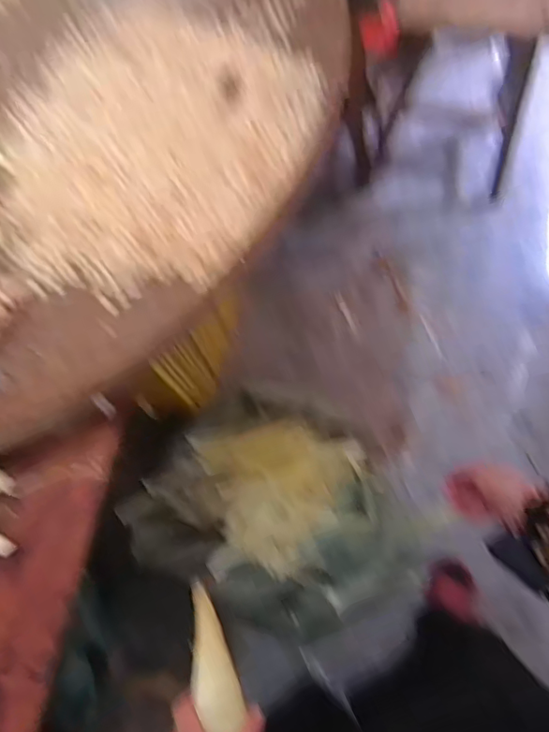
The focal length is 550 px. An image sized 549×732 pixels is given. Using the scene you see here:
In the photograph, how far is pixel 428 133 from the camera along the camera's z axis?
1.57m

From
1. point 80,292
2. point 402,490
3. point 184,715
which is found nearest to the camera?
point 184,715

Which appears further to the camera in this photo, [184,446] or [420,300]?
[420,300]

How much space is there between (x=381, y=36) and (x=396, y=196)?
0.40 meters

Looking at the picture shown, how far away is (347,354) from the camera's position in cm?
142.8

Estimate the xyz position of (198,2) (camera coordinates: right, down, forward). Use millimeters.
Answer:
(-127, -604, 907)

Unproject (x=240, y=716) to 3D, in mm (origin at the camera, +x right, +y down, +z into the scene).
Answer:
(-32, 325, 506)

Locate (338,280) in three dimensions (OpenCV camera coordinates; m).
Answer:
(0.187, -0.250, 1.590)

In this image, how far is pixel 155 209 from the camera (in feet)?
2.59

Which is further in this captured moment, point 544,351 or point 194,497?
point 544,351

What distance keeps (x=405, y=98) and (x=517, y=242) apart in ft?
1.64

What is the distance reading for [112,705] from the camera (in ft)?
3.63

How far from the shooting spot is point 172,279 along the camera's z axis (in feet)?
2.54

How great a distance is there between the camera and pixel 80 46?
0.88 meters

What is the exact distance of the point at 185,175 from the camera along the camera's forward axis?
0.80 m

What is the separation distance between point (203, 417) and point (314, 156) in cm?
59.4

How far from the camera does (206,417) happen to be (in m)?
1.17

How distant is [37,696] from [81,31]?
37.98 inches

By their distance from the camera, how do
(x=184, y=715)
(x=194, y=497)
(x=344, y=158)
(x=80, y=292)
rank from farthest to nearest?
(x=344, y=158), (x=194, y=497), (x=80, y=292), (x=184, y=715)

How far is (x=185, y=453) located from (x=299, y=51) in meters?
0.78

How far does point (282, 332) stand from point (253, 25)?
699mm

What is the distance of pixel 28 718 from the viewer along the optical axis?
63.6cm

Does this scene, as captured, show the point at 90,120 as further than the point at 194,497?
No
